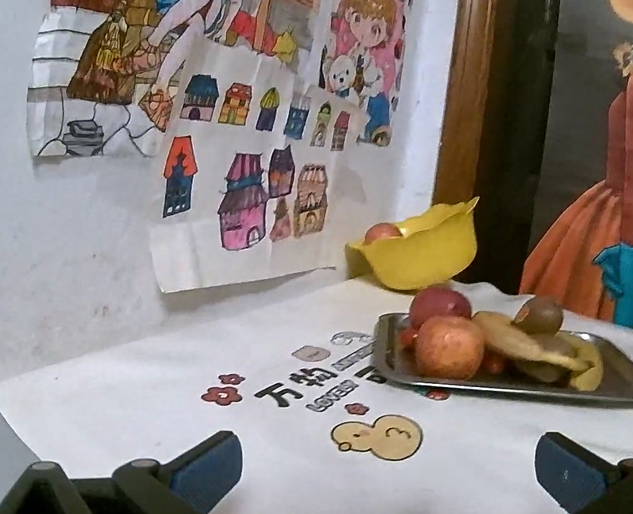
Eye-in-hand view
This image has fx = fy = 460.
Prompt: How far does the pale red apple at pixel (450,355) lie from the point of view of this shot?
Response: 38.7 centimeters, roughly.

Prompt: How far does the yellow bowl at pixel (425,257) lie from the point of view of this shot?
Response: 66.5 centimeters, roughly.

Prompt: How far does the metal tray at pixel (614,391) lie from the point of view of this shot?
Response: 37.8 centimeters, roughly.

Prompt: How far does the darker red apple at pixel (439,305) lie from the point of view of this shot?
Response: 46.8 centimeters, roughly.

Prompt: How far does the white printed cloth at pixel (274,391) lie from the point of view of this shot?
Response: 36.3 centimeters, roughly.

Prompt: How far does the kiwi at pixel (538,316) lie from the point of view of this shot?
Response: 45.4 centimeters, roughly.

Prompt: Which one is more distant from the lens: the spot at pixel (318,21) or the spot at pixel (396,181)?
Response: Looks like the spot at pixel (396,181).

